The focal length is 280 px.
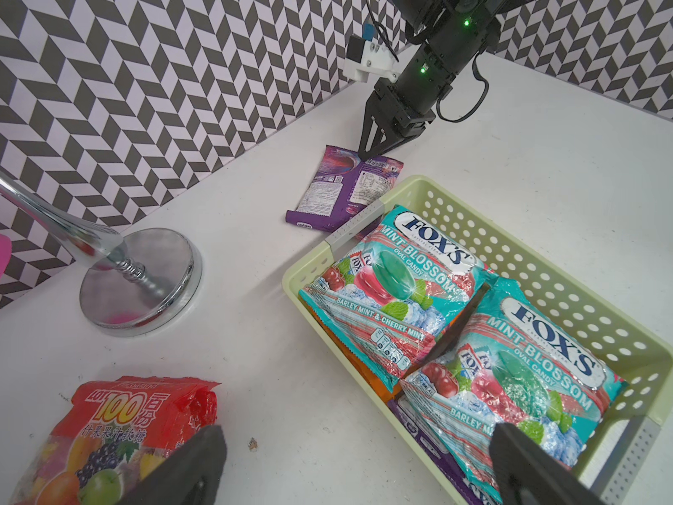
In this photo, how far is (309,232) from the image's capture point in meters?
0.434

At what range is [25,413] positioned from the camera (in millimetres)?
331

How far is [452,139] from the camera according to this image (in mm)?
513

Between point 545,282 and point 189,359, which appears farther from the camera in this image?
point 189,359

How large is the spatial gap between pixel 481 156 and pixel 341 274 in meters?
0.342

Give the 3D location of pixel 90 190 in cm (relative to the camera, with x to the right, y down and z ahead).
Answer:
(-35.5, -8.2, 41.7)

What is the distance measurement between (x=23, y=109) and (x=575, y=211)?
71.5 centimetres

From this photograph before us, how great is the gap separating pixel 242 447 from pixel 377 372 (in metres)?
0.164

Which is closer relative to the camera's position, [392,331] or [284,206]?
[392,331]

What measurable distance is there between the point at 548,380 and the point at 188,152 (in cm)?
55.9

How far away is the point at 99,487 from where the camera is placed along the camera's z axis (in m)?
0.235

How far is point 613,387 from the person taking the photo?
0.770ft

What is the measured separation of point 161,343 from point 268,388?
0.159m

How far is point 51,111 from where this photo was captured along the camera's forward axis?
1.158 feet

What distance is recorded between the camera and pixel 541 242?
1.280 ft

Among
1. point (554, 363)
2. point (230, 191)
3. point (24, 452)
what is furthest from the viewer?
point (230, 191)

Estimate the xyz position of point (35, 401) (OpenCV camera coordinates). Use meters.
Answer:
(-0.366, 0.169, 0.338)

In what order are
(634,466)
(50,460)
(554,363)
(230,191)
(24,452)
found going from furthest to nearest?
1. (230,191)
2. (24,452)
3. (50,460)
4. (554,363)
5. (634,466)

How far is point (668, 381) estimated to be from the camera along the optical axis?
209 mm

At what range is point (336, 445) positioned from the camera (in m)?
0.282

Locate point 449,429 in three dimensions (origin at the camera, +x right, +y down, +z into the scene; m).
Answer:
(0.091, 0.135, 0.222)

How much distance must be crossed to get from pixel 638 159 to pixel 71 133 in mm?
832

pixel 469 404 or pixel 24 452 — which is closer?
pixel 469 404
